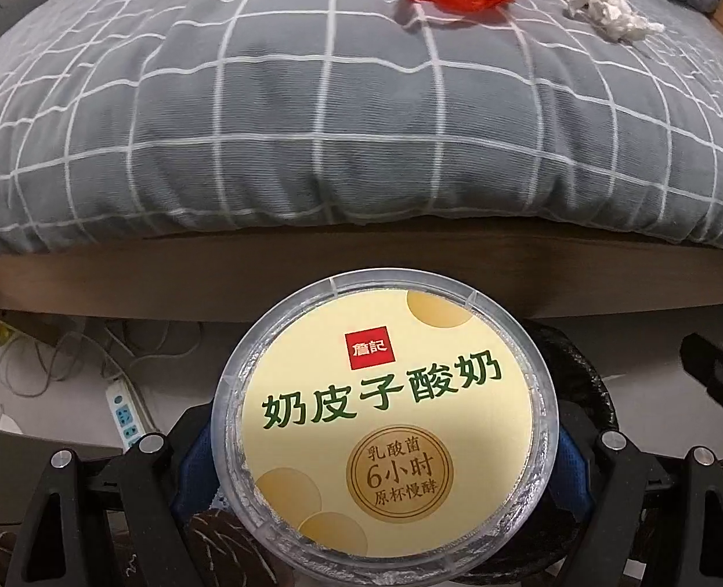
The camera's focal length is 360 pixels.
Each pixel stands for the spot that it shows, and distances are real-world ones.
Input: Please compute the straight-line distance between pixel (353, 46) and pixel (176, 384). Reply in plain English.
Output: Pixel (353, 46) and pixel (176, 384) are 618 mm apart.
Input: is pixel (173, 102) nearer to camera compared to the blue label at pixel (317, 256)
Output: I can't tell, because I don't see any blue label.
